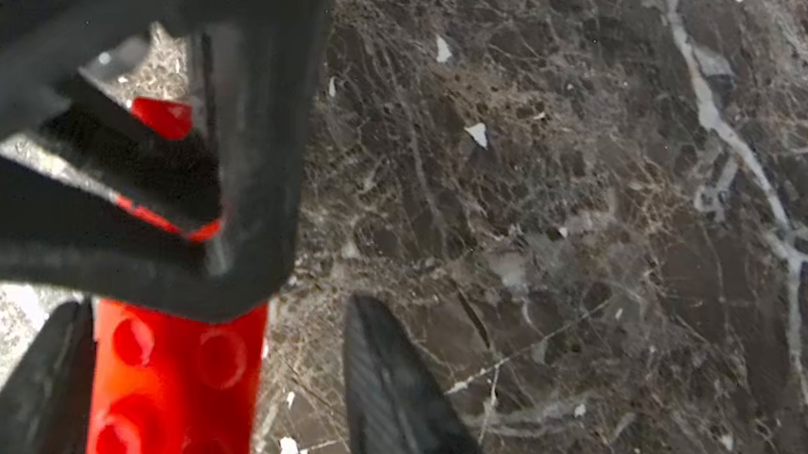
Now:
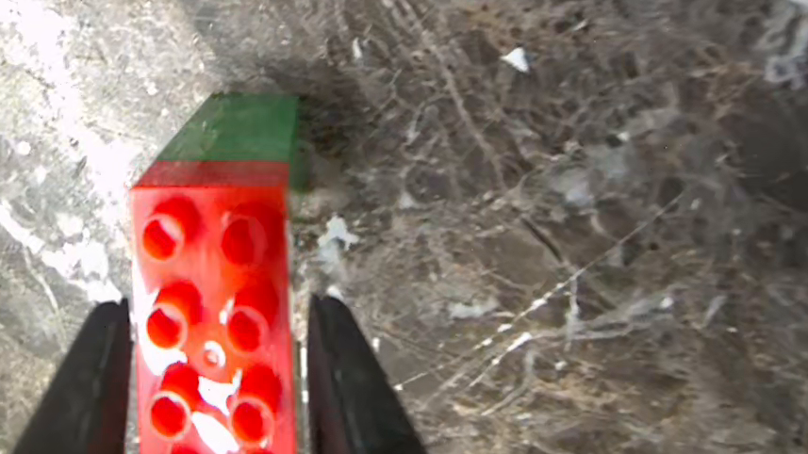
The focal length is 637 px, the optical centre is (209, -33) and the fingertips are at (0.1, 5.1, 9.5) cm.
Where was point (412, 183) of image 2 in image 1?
[359, 233]
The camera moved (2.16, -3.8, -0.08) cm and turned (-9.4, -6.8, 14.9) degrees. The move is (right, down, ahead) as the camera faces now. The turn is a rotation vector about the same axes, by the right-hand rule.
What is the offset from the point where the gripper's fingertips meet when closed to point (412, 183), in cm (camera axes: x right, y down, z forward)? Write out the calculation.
Match in image 1: (359, 233)
Lens distortion: small
Corrected for the turn = (359, 233) rotated by (9.4, 6.8, -14.9) degrees = (482, 70)
Disparity in y = 70 - 183 = -113 px
Pixels from centre = 70 - (-33) = 103 px
Depth = (focal length * move down - pixels from centre * move ahead) / disparity = (637 * (-3.8) - 103 * (-0.08)) / (-113) = (-2420.6 - (-8.24)) / (-113) = -2412.36 / (-113) = 21.3 cm
Right of the camera ~ 6.8 cm
Down from the camera ~ 6.7 cm
From the fingertips = (right, down, depth) - fingertips = (6.8, 6.7, 21.3) - (0.1, 5.1, 9.5) = (6.7, 1.6, 11.8) cm
If I closed now, would that point be between the fingertips? no
